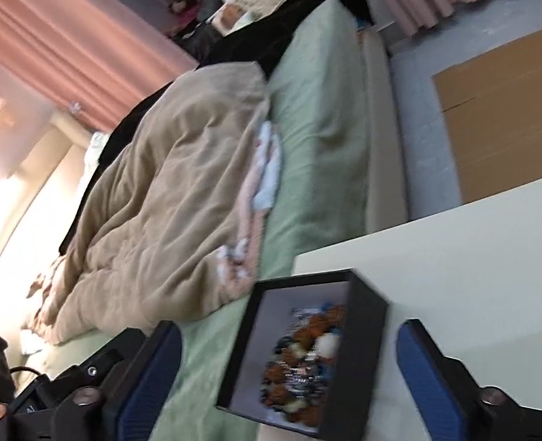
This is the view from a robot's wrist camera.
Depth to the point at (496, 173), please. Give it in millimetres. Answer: 732 millimetres.
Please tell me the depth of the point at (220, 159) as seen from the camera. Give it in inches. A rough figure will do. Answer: Around 23 inches.
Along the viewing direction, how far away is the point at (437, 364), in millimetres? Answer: Roughly 76 millimetres.
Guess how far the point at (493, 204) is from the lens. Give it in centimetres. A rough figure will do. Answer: The point at (493, 204) sits about 24 centimetres away.
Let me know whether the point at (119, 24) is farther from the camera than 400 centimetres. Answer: no
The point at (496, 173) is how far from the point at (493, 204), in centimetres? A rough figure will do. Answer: About 63 centimetres apart.
